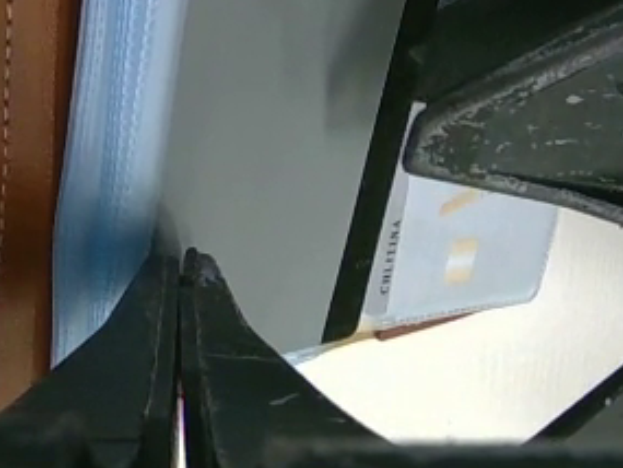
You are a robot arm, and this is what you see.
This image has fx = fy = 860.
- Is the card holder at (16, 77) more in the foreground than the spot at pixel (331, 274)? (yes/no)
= yes
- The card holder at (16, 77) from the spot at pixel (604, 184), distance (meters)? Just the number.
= 0.100
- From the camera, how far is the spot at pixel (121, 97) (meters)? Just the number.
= 0.124
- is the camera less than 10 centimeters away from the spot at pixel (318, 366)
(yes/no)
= no
